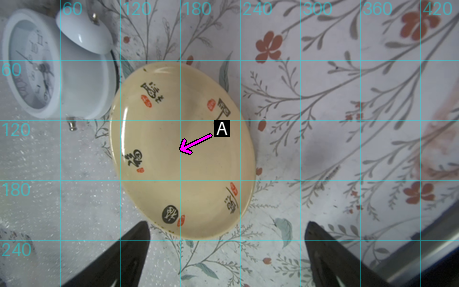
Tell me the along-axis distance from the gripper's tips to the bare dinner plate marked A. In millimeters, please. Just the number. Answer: 76
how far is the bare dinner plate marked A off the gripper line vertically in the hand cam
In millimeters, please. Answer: 9 up
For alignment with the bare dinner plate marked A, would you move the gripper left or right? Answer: left
